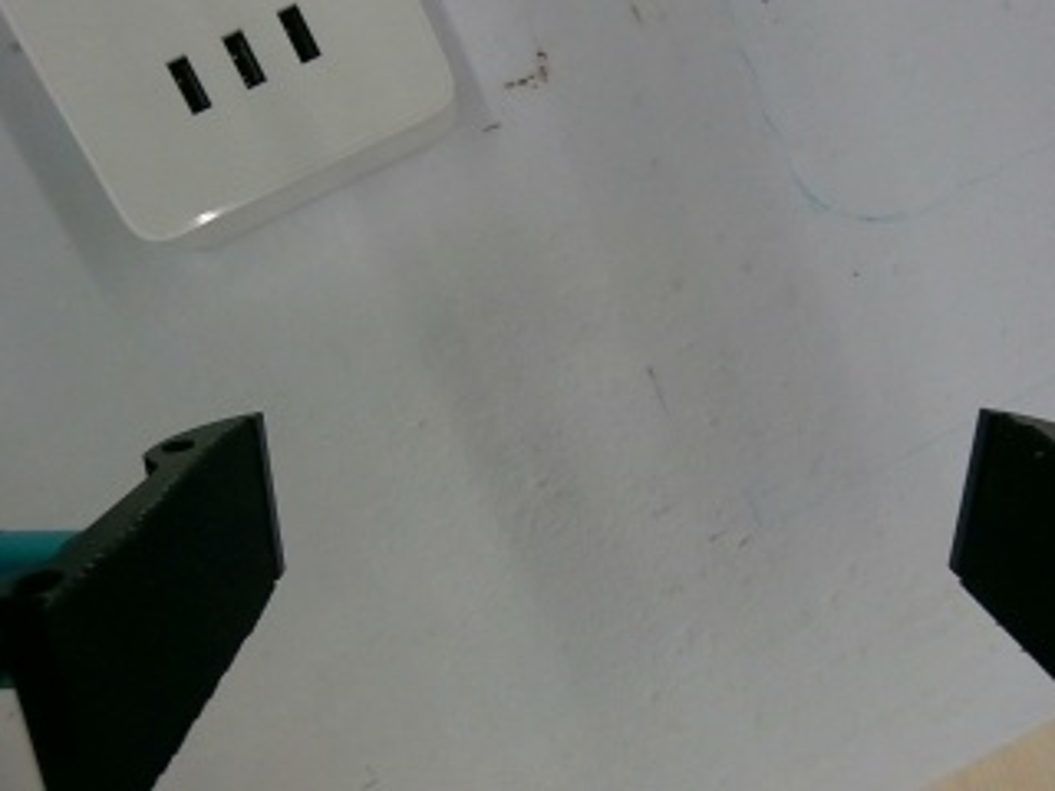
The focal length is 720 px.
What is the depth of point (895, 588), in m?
0.240
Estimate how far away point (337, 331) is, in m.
0.205
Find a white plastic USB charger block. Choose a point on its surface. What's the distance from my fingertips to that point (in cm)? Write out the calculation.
Where the fingertips would meet: at (593, 436), depth ≈ 11.2 cm
White plastic USB charger block: at (239, 103), depth ≈ 16.5 cm
Ahead = object depth − fingertip depth = 16.5 − 11.2 = 5.3 cm
Right of the fingertips ≈ -7.8 cm
Down from the fingertips ≈ -7.4 cm
Straight-line distance = √(ahead² + right² + down²) = √(5.3² + (-7.8)² + (-7.4)²) = 12.0 cm
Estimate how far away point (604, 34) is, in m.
0.200
